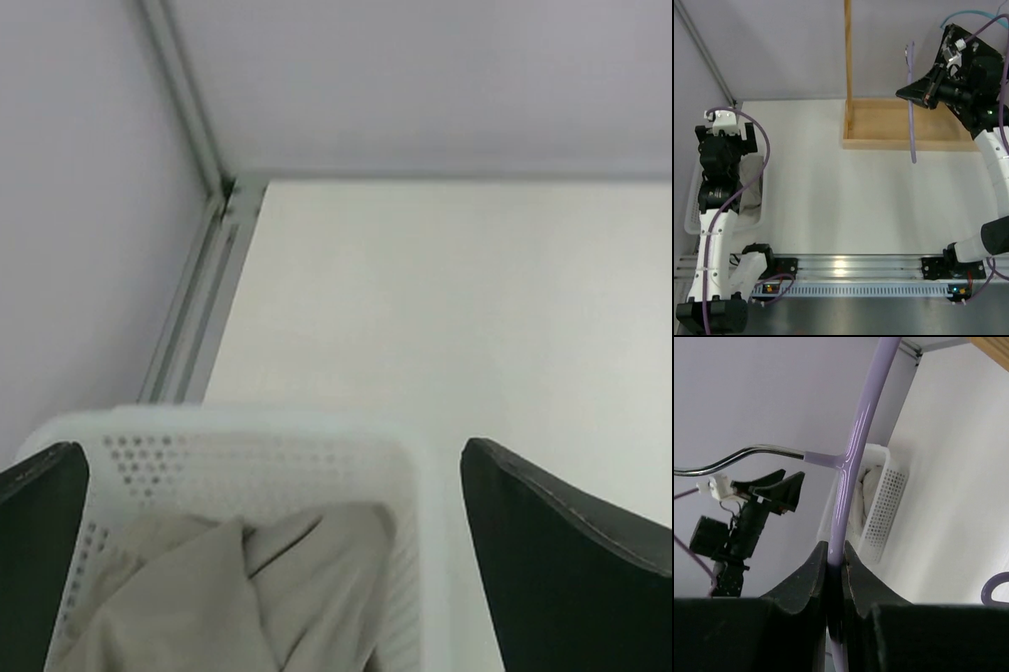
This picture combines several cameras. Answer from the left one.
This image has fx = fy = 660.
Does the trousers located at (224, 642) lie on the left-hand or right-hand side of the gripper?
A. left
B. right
A

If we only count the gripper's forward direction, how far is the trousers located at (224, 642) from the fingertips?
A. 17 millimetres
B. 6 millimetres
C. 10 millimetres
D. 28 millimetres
D

